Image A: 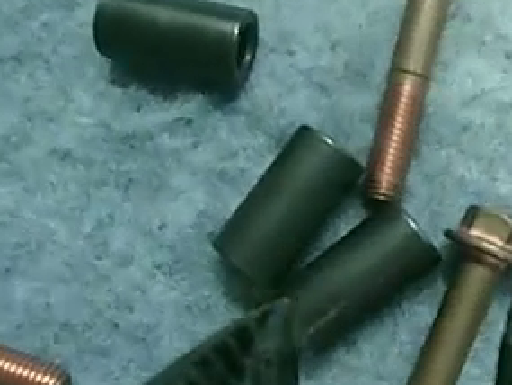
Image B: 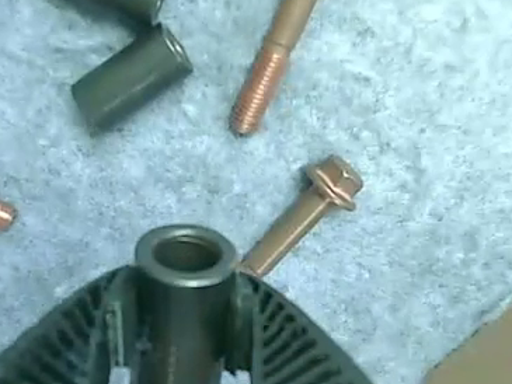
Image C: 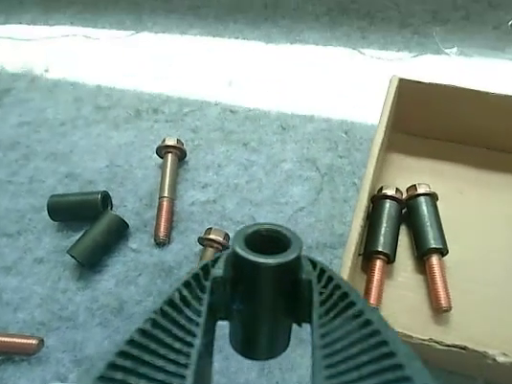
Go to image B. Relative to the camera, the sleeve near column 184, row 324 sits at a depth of eleven centimetres.
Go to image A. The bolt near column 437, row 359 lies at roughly seventeen centimetres from the camera.
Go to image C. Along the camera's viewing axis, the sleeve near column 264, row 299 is eleven centimetres out.
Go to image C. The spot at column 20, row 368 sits twenty-four centimetres from the camera.
